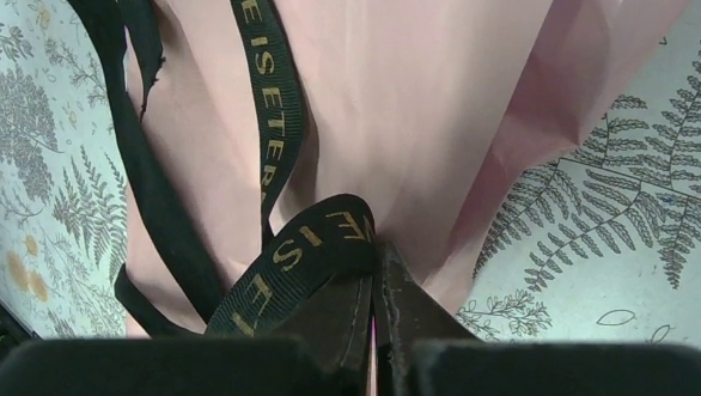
Give me the depth of pixel x=54, y=373. Report lengths in millimeters. Tell me briefly.
The depth is 34 mm.
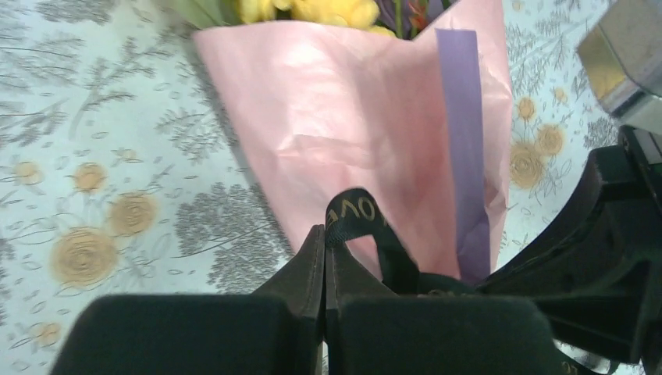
Give me the depth of pixel x=567, y=166. Report lengths in millimeters. Tell me briefly.
The depth is 324 mm.
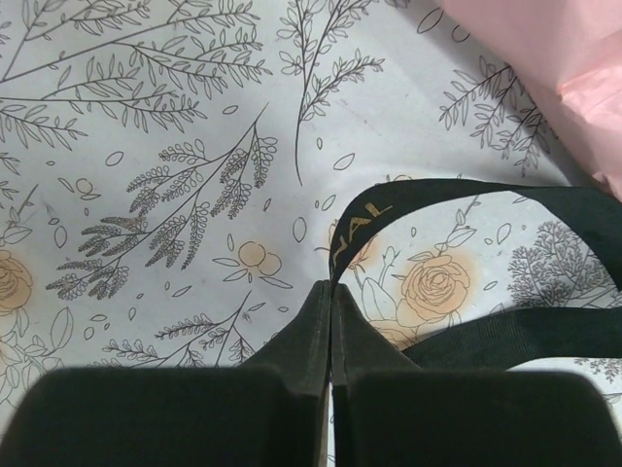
Give me the depth of pixel x=83, y=146. Report lengths in millimeters. Tell me briefly.
The depth is 158 mm.
